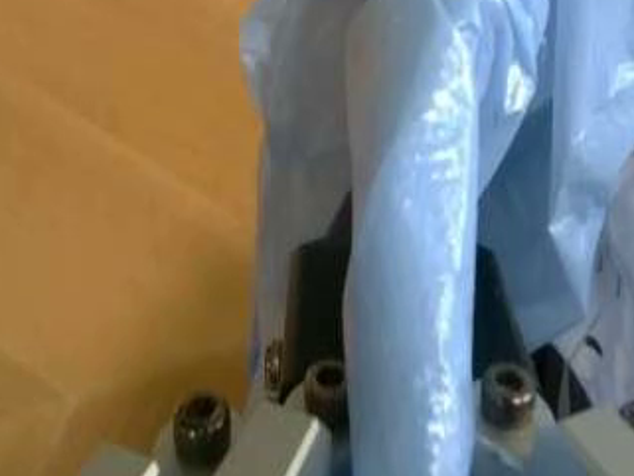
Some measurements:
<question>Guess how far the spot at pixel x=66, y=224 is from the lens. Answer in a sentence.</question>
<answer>The spot at pixel x=66, y=224 lies at roughly 47.7 centimetres from the camera.</answer>
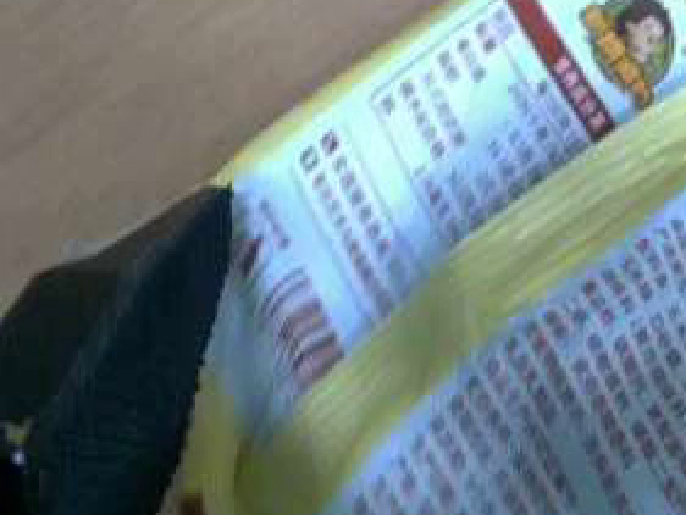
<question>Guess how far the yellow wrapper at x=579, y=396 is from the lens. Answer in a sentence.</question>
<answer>The yellow wrapper at x=579, y=396 lies at roughly 11.4 centimetres from the camera.</answer>
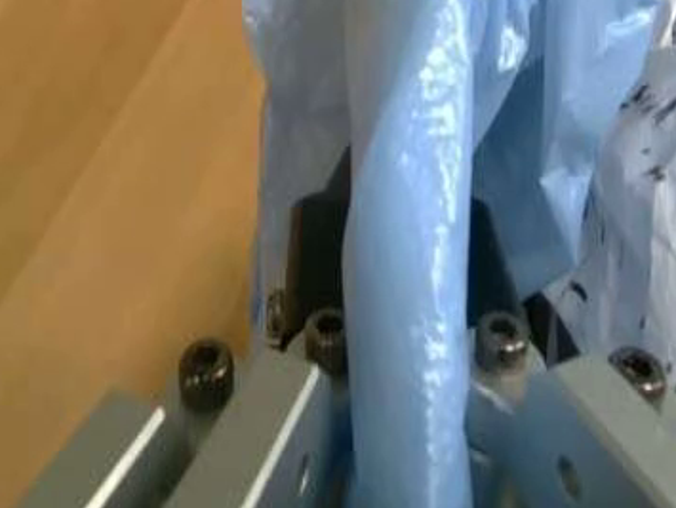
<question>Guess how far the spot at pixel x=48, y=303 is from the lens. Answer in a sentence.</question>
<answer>The spot at pixel x=48, y=303 lies at roughly 44.9 centimetres from the camera.</answer>
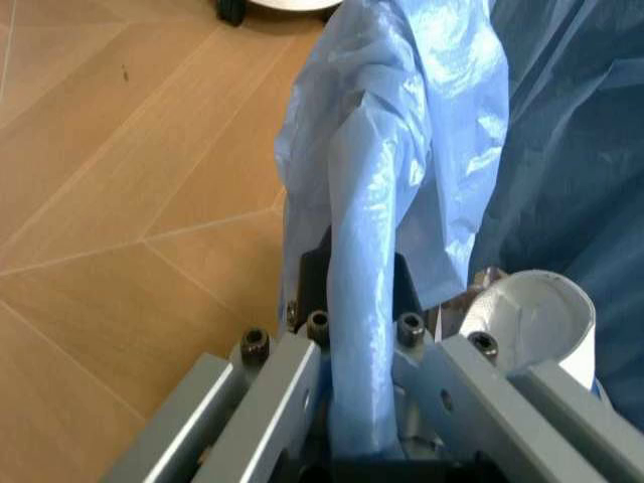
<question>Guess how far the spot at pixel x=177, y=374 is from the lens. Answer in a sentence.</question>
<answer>The spot at pixel x=177, y=374 lies at roughly 41.8 centimetres from the camera.</answer>
